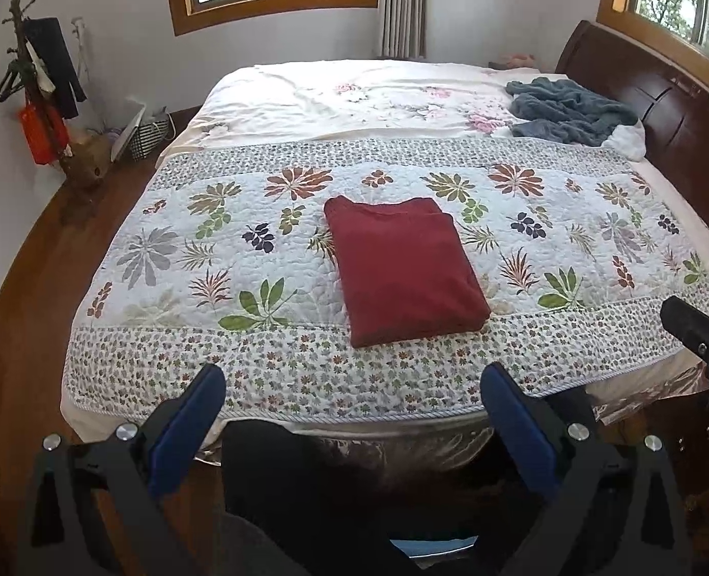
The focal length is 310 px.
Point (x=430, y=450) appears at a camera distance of 0.554m.
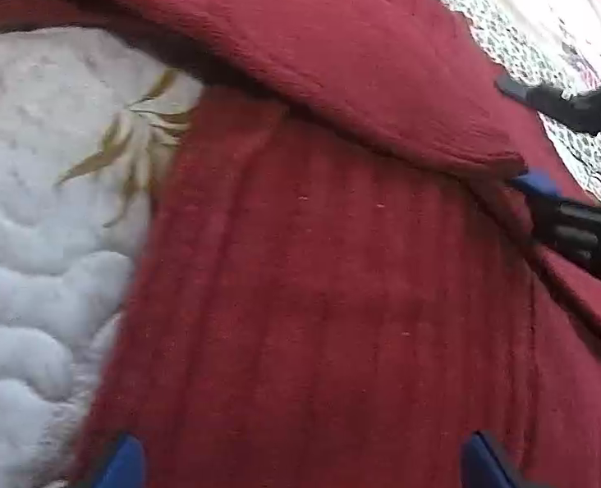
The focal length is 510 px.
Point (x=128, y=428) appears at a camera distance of 0.116m.
